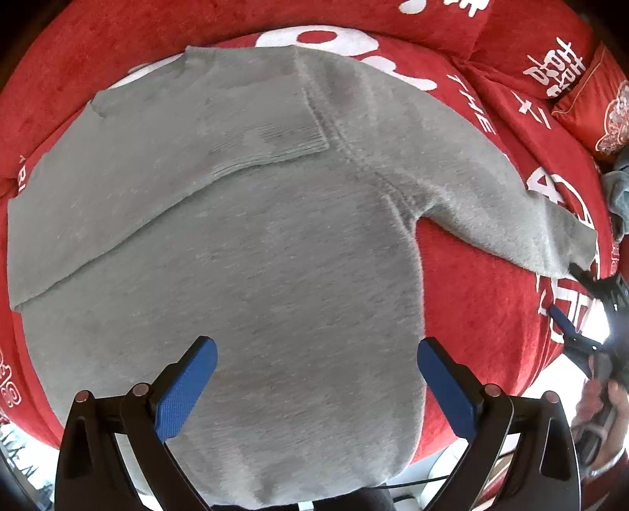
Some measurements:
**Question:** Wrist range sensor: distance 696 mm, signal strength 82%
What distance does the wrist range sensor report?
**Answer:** 696 mm

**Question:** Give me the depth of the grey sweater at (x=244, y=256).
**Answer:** 14.5 cm

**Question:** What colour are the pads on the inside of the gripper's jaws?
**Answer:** The pads are blue.

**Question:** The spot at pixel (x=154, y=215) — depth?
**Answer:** 14.0 cm

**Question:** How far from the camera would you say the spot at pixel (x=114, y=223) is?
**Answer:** 13.5 cm

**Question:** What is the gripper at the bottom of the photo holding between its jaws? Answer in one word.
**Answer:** Nothing

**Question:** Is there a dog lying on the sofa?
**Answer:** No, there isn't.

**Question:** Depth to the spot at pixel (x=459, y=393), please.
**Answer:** 6.5 cm

